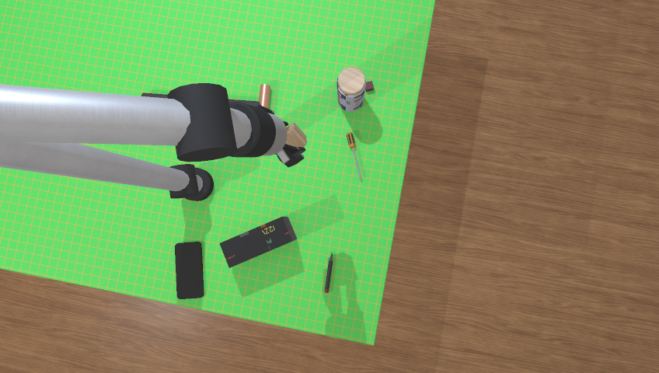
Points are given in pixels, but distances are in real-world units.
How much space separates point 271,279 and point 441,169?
1.024 meters

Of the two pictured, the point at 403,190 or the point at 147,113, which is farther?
the point at 403,190

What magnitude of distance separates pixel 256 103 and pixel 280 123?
481 mm

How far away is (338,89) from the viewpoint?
930 mm

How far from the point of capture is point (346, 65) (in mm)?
1069

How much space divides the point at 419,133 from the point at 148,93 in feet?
3.725

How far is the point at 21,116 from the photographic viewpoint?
34.1 cm

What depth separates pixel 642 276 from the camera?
5.599 ft

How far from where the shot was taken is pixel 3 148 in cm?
44.0

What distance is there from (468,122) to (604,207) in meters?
0.681

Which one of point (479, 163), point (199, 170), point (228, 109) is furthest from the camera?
point (479, 163)

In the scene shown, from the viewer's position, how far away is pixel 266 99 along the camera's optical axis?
1047mm

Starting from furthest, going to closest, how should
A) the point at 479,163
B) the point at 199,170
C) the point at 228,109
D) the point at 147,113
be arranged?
the point at 479,163 → the point at 199,170 → the point at 228,109 → the point at 147,113

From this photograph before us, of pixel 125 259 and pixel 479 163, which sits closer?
pixel 125 259

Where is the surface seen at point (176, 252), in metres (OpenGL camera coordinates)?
(-0.393, -0.171, -1.041)

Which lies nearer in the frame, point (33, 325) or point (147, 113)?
point (147, 113)

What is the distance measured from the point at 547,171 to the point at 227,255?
4.771 ft

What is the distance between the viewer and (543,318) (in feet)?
5.607

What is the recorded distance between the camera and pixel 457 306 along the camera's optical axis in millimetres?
1726

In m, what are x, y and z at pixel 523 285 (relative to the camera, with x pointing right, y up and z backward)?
(0.826, -0.422, -1.722)

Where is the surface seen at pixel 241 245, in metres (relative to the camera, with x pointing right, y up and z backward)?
(-0.206, -0.139, -0.944)

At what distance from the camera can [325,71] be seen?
42.14 inches

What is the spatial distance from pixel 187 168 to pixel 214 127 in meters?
0.559
